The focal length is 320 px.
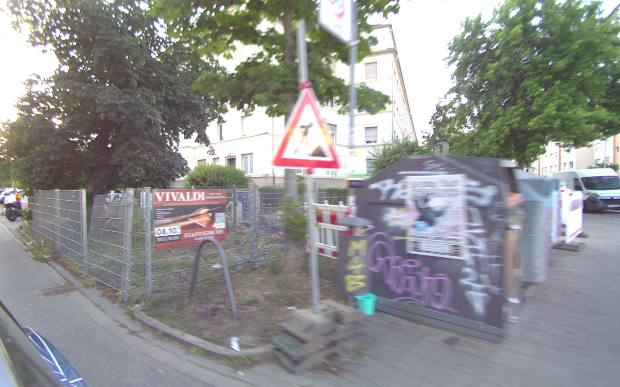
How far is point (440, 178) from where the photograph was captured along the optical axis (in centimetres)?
327

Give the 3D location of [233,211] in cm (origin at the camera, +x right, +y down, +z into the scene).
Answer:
(-123, 31, 553)

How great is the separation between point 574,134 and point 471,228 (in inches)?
558

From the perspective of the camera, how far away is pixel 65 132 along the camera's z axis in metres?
9.14

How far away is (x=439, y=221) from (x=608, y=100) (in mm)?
17581

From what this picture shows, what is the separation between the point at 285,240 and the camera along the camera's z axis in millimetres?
7922

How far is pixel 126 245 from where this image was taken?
8.35 m

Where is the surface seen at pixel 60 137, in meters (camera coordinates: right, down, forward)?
(-6.78, -1.48, 8.93)

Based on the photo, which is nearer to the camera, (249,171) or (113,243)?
(113,243)

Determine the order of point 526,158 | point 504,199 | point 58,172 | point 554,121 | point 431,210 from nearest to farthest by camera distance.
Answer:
point 504,199 < point 431,210 < point 58,172 < point 554,121 < point 526,158

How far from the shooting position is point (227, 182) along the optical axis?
19.3 meters

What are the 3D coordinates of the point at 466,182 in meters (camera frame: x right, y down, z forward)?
(1.55, -0.09, 3.09)

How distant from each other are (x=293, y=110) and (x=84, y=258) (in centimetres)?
638

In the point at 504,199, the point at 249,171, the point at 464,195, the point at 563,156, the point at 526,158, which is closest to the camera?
the point at 504,199

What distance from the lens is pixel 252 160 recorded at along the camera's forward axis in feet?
81.6

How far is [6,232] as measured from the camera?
12569 mm

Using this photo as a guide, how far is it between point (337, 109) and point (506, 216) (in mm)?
1795

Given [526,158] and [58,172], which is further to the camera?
[526,158]

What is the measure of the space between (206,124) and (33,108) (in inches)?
197

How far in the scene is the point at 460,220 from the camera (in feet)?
10.4

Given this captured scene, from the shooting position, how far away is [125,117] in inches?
319

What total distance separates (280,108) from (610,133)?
2034cm

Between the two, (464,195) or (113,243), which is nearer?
(464,195)
